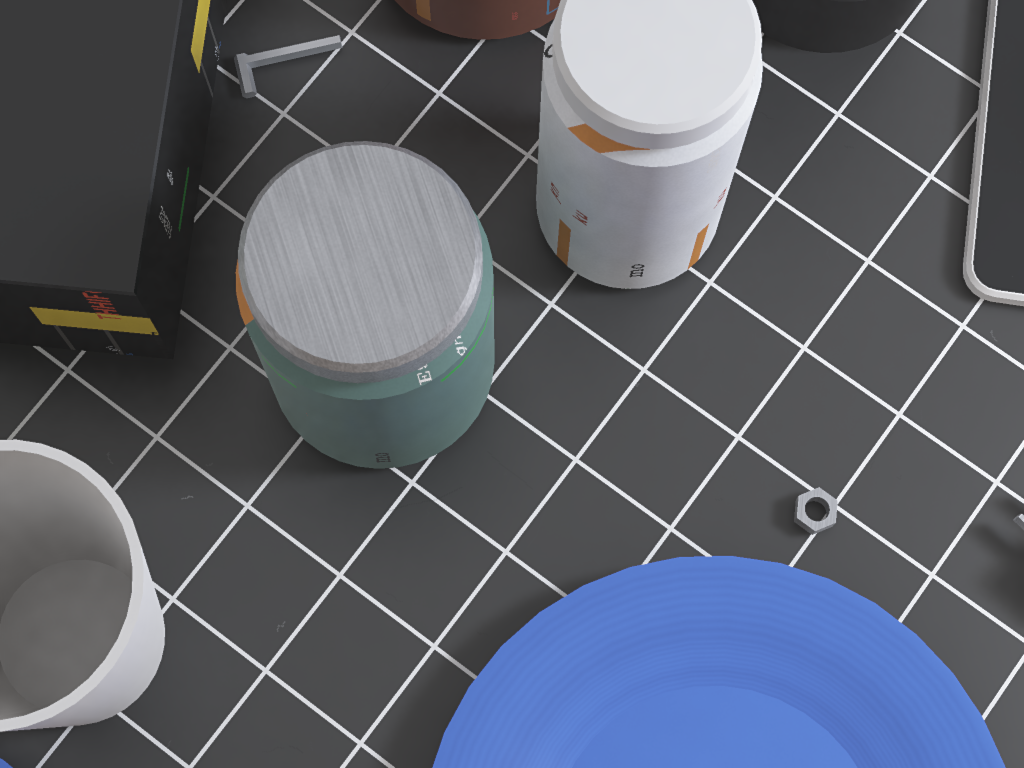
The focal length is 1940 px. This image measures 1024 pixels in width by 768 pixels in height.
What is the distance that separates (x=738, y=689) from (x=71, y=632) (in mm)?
215

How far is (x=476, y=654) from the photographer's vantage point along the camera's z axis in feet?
2.066

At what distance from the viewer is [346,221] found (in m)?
0.548

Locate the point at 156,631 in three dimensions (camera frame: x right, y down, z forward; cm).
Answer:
(-10.8, 7.5, 59.1)

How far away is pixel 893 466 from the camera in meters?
0.647

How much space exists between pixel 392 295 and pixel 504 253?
129 millimetres

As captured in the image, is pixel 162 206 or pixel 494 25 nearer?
pixel 162 206

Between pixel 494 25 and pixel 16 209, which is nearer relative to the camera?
pixel 16 209

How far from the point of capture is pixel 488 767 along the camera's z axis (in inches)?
23.94

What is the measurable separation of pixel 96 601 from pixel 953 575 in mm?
279

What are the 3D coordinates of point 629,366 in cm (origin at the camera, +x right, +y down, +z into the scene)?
(4.0, -0.6, 65.6)

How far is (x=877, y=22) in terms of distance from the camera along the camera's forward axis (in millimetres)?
670

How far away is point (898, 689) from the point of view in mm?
615

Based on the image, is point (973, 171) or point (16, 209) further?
point (973, 171)

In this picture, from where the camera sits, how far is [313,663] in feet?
2.063

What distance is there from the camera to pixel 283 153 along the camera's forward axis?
0.676m

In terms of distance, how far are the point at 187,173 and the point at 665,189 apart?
173 mm

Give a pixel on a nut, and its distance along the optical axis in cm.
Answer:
(819, 498), 63.9 cm
